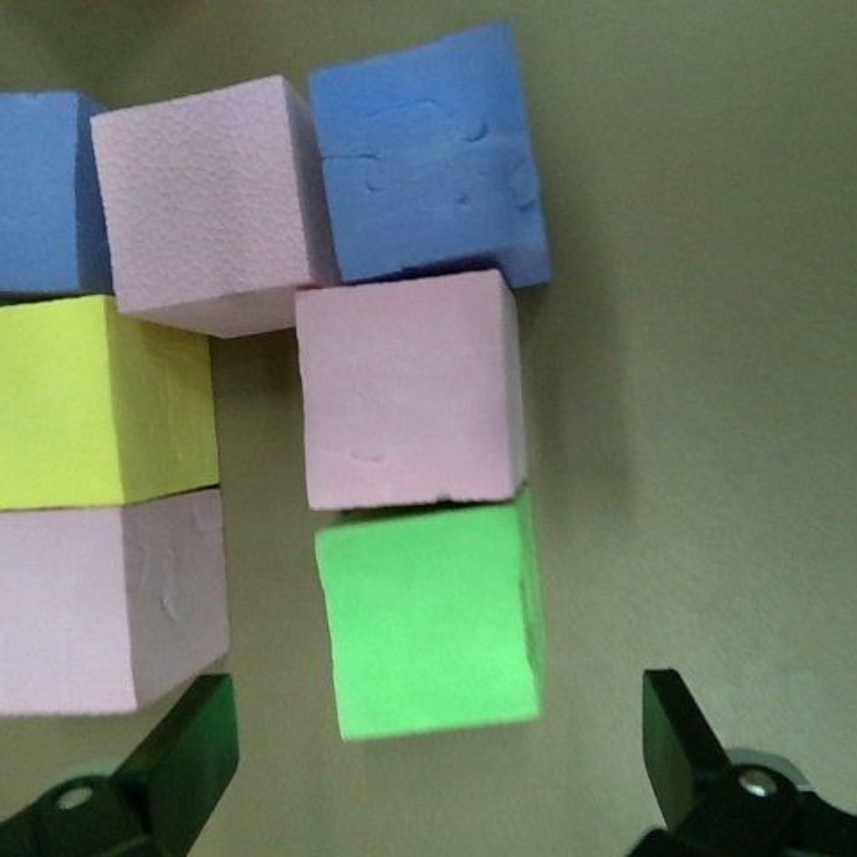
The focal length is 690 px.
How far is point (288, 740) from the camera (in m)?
0.264
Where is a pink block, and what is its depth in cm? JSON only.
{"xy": [407, 365], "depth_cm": 19.4}
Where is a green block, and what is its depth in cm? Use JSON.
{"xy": [432, 593], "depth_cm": 19.4}
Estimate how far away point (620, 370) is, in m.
0.246
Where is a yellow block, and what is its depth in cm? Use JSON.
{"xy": [75, 402], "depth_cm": 20.7}
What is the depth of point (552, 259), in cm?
24.8
